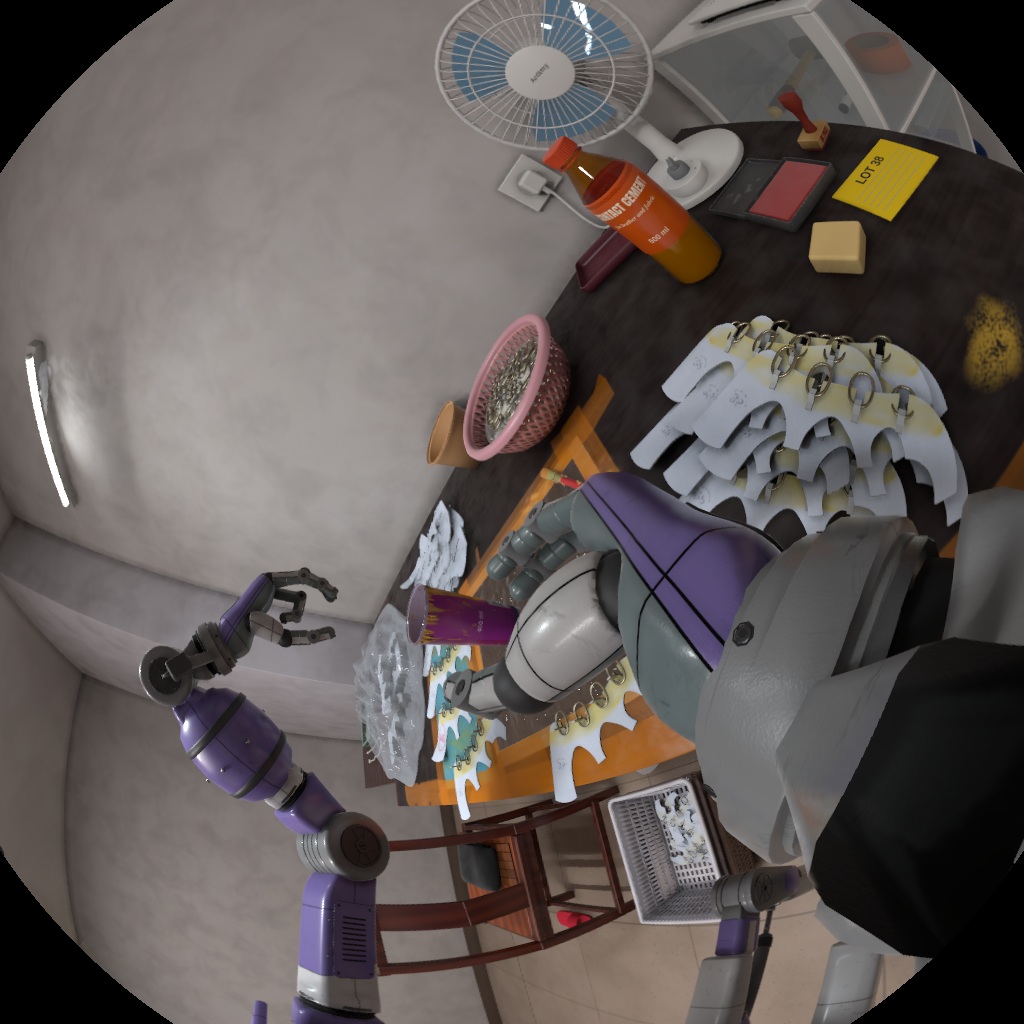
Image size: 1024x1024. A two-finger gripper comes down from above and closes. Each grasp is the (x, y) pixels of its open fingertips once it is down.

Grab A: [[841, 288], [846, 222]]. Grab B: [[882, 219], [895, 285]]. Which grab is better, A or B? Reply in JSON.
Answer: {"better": "A", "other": "misses"}

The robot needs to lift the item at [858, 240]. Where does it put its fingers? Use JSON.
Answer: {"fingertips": [[803, 250], [883, 250]]}

